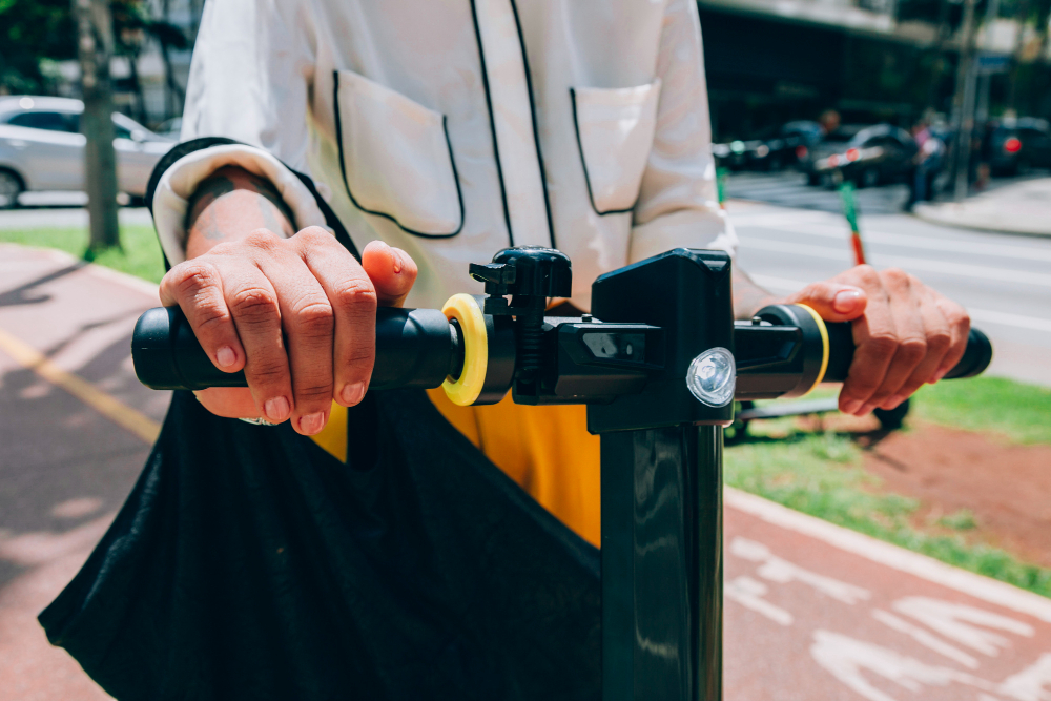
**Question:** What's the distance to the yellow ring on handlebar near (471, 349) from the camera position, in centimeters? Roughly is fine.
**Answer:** 51 centimeters

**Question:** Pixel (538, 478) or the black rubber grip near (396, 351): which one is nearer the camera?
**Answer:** The black rubber grip near (396, 351)

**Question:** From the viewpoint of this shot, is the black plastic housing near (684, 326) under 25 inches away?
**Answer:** Yep

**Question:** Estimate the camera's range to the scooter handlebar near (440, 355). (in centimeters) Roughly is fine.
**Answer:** 51 centimeters

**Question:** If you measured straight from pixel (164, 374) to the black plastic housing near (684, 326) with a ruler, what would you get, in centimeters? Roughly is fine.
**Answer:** 23 centimeters

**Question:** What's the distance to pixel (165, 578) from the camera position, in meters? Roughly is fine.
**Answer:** 0.62 meters

